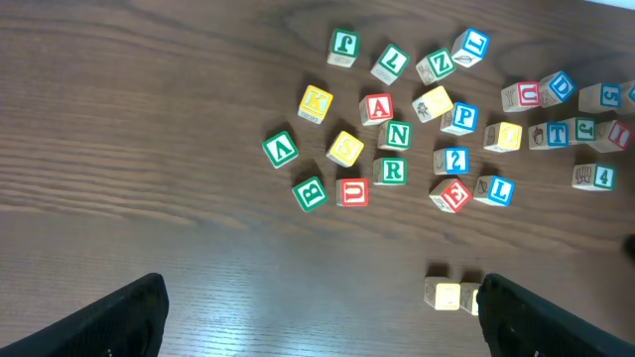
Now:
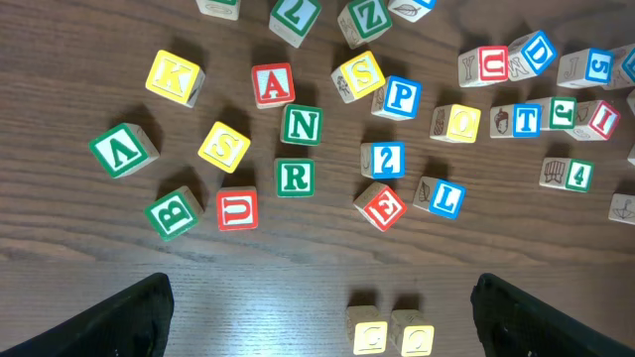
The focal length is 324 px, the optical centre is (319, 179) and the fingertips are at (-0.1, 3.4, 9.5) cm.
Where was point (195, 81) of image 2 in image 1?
[329, 105]
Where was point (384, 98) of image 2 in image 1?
[452, 118]
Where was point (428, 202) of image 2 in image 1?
[486, 193]
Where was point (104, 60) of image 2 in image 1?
[266, 93]
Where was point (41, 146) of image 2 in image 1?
[224, 148]
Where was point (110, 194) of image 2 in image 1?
[263, 182]
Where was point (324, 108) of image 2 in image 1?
[411, 124]
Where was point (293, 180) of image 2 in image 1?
[391, 172]
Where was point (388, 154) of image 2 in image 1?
[456, 156]
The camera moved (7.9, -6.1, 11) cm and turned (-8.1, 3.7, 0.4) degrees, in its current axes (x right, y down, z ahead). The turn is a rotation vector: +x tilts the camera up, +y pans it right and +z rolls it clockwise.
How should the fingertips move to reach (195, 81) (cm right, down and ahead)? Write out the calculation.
In image 1: (329, 105)
Lens distortion: small
Without the rotation = (329, 105) rotated by (8.1, -3.7, -0.4) degrees = (307, 55)
Shift in x = 307 - 195 = 112 px
Pixels from centre = 307 - 319 = -12 px
Depth = (focal length * move right - pixels from centre * move ahead) / shift = (324 * 7.9 - (-12) * 11) / 112 = (2559.6 - (-132)) / 112 = 2691.6 / 112 = 24.0 cm
Right of the camera = (x - centre x) * depth / focal length = (195 - 319) * 24.0 / 324 = -9.2 cm
Down from the camera = (y - centre y) * depth / focal length = (81 - 179) * 24.0 / 324 = -7.3 cm
Offset = (right, down, depth) - fingertips = (-9.2, -7.3, 24.0) - (-0.1, 3.4, 9.5) = (-9.1, -10.7, 14.5) cm
Between the fingers? no
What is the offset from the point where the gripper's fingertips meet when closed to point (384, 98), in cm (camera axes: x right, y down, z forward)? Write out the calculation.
In image 1: (452, 118)
Lens distortion: small
Without the rotation = (452, 118) rotated by (8.1, -3.7, -0.4) degrees = (432, 70)
Shift in x = 432 - 384 = 48 px
Pixels from centre = 432 - 319 = 113 px
Depth = (focal length * move right - pixels from centre * move ahead) / shift = (324 * 7.9 - 113 * 11) / 48 = (2559.6 - 1243) / 48 = 1316.6 / 48 = 27.4 cm
Right of the camera = (x - centre x) * depth / focal length = (384 - 319) * 27.4 / 324 = 5.5 cm
Down from the camera = (y - centre y) * depth / focal length = (98 - 179) * 27.4 / 324 = -6.9 cm
Offset = (right, down, depth) - fingertips = (5.5, -6.9, 27.4) - (-0.1, 3.4, 9.5) = (5.6, -10.3, 17.9) cm
Between the fingers? no
